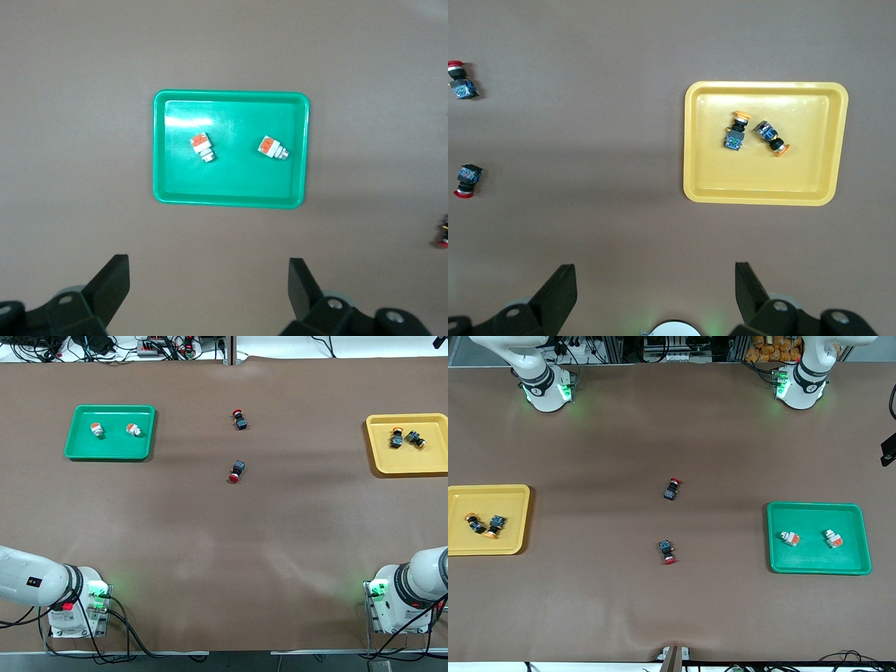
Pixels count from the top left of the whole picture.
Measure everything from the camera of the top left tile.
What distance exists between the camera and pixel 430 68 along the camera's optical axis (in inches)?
22.66

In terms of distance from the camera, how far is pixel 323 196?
621 millimetres

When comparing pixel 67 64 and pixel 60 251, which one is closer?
pixel 67 64

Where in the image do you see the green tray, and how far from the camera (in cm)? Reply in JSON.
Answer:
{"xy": [231, 190], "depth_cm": 62.9}

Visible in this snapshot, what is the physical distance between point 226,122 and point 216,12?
0.775ft

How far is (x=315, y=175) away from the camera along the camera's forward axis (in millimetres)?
616

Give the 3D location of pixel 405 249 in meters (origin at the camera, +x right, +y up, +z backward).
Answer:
(0.418, -0.183, -0.627)

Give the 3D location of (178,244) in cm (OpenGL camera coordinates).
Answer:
(-11.5, -17.5, -65.1)

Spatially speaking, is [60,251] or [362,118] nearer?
[362,118]

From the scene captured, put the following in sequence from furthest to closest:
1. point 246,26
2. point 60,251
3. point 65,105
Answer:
point 60,251 > point 65,105 > point 246,26

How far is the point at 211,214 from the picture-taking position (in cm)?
63.8

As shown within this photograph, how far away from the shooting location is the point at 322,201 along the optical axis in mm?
622

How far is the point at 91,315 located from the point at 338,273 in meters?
0.66

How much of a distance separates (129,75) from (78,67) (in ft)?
0.39

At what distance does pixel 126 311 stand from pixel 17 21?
28.62 inches

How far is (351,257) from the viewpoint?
0.64m

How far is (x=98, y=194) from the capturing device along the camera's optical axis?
25.37 inches

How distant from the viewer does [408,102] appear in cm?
58.6
